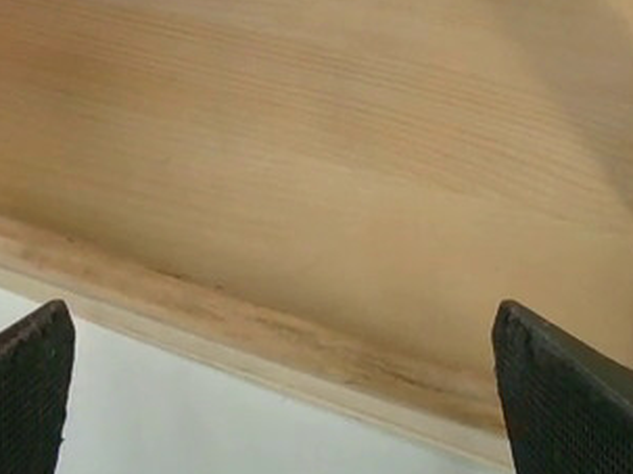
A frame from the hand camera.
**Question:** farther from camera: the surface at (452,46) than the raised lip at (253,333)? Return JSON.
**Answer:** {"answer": true}

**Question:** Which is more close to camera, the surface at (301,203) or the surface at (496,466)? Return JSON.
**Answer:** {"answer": "surface at (496,466)"}

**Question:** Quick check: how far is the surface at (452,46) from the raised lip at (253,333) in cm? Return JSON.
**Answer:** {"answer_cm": 17.0}

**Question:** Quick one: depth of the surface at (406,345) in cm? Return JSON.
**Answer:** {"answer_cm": 30.0}

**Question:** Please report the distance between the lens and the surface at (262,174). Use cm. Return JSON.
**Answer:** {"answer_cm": 34.8}

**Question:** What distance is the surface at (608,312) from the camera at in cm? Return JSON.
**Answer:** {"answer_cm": 29.0}

